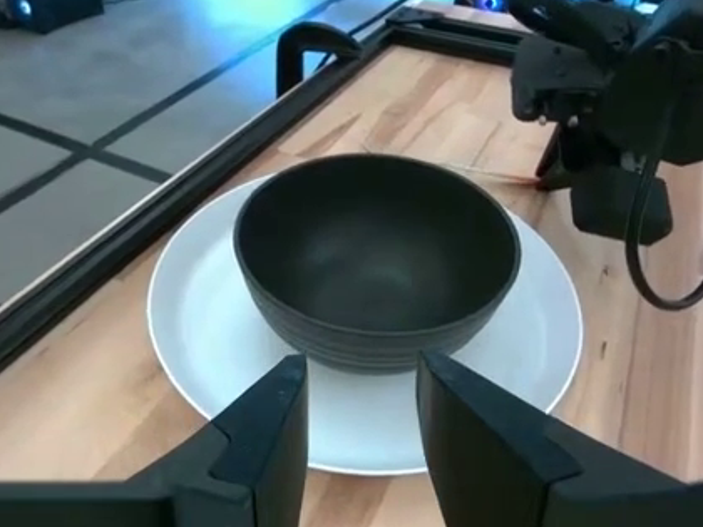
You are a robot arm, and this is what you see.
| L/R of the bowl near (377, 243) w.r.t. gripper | right |
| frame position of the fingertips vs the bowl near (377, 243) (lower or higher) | lower |
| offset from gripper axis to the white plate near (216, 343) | 6.5 cm left and 8.7 cm down |
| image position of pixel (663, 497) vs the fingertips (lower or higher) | lower |
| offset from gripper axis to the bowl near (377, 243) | 3.2 cm right and 4.0 cm down |
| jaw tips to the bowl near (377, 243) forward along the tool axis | 24.1 cm |
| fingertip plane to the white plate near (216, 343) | 19.0 cm |
